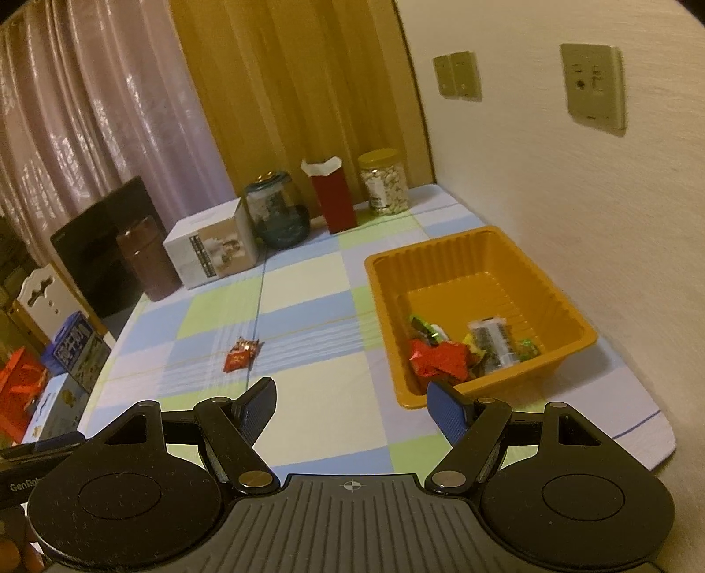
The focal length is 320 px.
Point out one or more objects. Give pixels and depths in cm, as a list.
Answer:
- orange tray [568,308]: 30.5 cm

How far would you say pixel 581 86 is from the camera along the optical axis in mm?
220

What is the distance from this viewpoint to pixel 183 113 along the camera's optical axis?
4.199ft

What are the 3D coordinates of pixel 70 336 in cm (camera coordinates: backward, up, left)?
(-80.0, -10.3, 92.6)

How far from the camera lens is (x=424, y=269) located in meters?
0.493

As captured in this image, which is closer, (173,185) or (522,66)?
(522,66)

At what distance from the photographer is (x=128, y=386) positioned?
50.3 cm

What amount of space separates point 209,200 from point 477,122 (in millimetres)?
1483

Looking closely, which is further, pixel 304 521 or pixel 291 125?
pixel 291 125

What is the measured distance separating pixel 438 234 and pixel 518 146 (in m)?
0.253

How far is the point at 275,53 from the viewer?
0.586 m

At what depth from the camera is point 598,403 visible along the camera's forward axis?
0.271 meters

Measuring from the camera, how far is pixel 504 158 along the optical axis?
1.494ft

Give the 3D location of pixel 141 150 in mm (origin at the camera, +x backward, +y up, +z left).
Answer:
(-1349, 813, 1101)

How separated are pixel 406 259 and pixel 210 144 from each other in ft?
4.544

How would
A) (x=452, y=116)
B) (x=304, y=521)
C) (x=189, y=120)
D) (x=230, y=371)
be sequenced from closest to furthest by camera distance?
(x=304, y=521) < (x=230, y=371) < (x=452, y=116) < (x=189, y=120)

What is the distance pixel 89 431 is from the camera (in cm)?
43.0

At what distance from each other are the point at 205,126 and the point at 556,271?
158.2 centimetres
